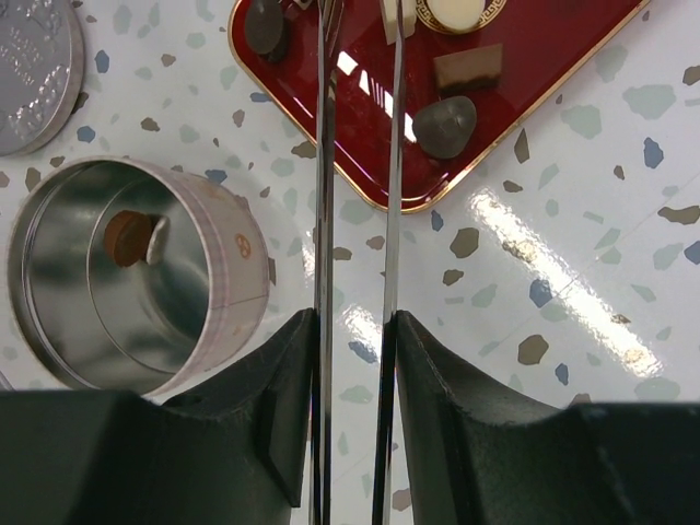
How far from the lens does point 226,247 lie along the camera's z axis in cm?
22.9

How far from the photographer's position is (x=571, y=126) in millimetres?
230

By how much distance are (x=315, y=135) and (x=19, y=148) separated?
23.4 centimetres

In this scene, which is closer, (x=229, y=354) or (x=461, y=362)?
(x=461, y=362)

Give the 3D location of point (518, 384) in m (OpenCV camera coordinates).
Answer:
(0.091, 0.065, 0.244)

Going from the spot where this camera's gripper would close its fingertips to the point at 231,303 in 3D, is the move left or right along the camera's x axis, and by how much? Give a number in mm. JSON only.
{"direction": "left", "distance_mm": 66}

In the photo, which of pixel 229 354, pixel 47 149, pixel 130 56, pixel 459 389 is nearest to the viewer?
pixel 459 389

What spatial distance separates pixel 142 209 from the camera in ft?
0.94

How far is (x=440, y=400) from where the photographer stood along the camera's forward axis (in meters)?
0.07

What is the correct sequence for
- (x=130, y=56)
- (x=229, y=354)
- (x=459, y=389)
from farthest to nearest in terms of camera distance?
1. (x=130, y=56)
2. (x=229, y=354)
3. (x=459, y=389)

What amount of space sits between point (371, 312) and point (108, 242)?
16.9 centimetres

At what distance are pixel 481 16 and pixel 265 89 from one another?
127mm

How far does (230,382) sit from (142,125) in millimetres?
270

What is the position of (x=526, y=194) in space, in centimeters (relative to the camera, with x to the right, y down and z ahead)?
(9.3, -4.2, 23.7)

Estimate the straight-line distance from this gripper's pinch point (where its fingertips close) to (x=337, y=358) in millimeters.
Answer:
125

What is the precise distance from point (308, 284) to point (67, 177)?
0.490ft

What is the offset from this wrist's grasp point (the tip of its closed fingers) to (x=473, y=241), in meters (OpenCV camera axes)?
(0.067, -0.034, 0.096)

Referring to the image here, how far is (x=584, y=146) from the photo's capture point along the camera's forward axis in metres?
0.23

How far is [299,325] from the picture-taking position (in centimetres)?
12.5

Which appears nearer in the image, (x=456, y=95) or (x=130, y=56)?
(x=456, y=95)

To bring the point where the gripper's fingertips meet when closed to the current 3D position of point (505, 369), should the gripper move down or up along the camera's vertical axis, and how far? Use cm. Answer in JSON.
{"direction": "down", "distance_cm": 3.9}

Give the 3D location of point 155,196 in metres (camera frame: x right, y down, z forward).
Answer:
(-0.135, -0.048, 0.284)

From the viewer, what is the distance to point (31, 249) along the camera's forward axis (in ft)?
0.83

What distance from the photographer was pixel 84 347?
10.69 inches

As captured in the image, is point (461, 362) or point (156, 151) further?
point (156, 151)

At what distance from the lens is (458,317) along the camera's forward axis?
25.0 centimetres

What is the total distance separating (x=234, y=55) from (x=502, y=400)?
25.1cm
